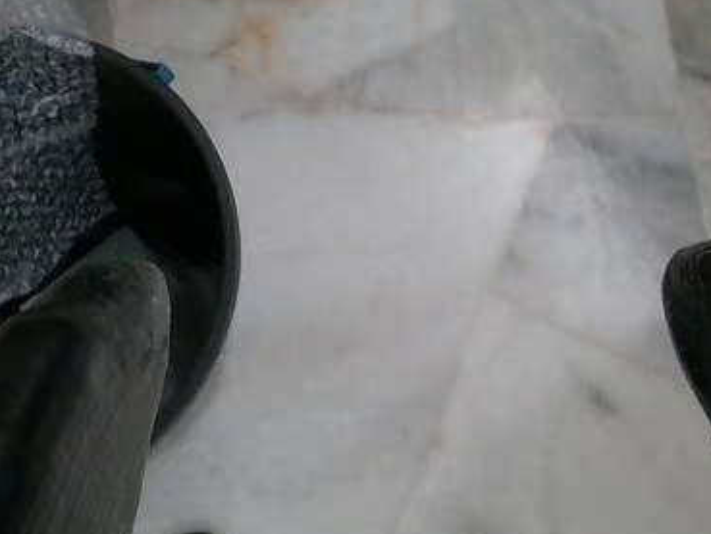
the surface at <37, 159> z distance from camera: 497 mm.
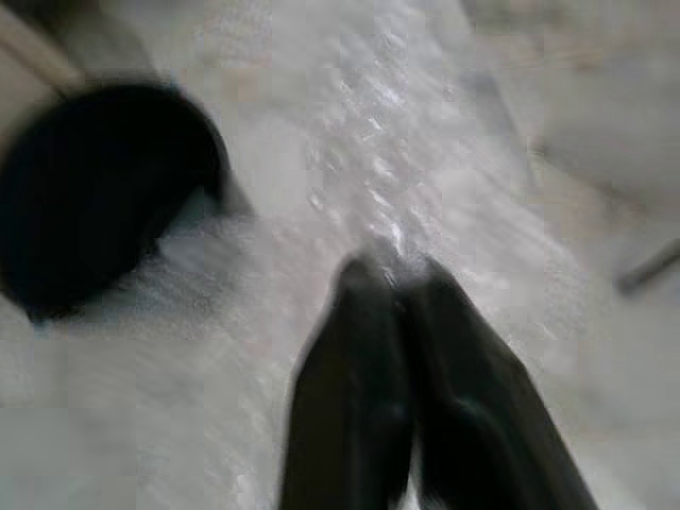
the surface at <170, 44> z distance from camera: 869 mm.
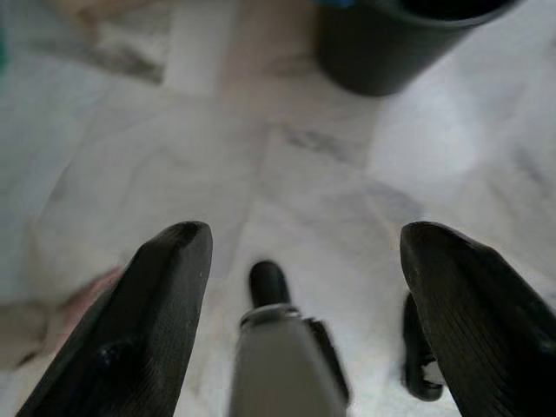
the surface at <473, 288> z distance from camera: 67 mm.
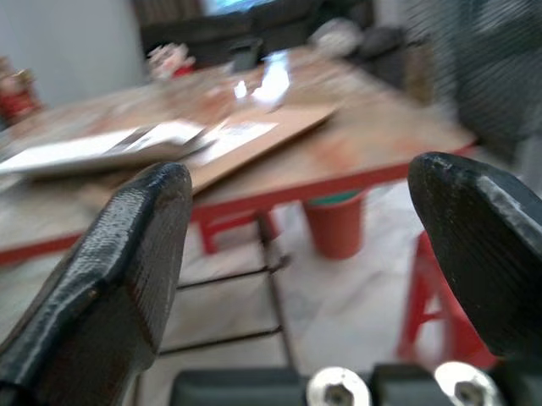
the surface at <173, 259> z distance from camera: 79 mm.
